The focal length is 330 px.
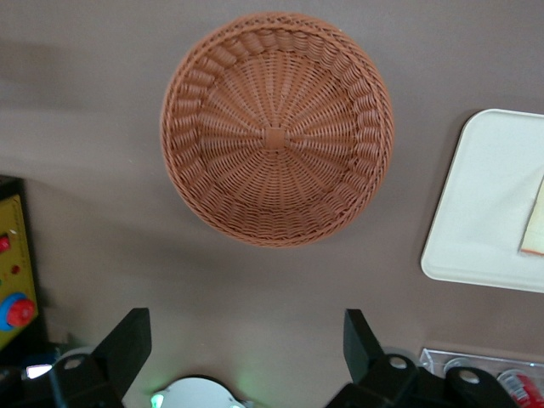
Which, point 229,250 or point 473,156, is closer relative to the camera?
point 473,156

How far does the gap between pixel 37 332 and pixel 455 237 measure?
2.470ft

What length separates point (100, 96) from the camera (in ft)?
1.507

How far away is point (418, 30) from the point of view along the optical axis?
40.9cm

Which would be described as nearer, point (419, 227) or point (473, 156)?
point (473, 156)

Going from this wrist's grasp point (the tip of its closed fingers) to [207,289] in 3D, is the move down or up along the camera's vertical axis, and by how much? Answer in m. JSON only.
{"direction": "down", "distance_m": 0.088}

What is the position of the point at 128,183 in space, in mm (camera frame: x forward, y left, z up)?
(505, 224, 39)

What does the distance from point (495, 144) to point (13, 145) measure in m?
0.700

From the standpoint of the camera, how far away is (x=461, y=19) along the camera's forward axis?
403 millimetres

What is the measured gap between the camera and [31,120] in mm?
476

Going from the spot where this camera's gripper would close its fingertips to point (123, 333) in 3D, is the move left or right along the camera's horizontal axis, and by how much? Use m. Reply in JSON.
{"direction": "left", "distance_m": 0.045}

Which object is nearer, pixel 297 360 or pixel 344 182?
pixel 344 182

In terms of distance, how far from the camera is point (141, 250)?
0.548 metres

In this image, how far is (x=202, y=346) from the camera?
2.027ft

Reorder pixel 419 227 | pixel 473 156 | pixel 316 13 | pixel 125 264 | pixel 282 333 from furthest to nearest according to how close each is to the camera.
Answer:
pixel 282 333
pixel 125 264
pixel 419 227
pixel 473 156
pixel 316 13

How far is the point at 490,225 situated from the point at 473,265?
0.234ft

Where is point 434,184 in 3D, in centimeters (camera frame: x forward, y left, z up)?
(48.0, -23.5, 3.6)

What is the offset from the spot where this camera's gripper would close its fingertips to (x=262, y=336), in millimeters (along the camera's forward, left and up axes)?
(438, 10, -181)

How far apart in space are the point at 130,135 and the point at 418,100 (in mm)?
406

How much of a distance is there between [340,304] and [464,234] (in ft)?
0.747

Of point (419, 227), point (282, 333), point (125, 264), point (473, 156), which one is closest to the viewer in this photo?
point (473, 156)

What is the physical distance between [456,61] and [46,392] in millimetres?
503

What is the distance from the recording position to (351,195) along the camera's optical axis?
44.9cm

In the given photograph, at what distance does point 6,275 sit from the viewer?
1.645 ft

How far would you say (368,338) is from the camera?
120mm

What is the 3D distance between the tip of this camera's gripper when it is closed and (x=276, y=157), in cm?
32.7

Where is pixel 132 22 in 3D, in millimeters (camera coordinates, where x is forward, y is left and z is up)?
(423, 184, 240)
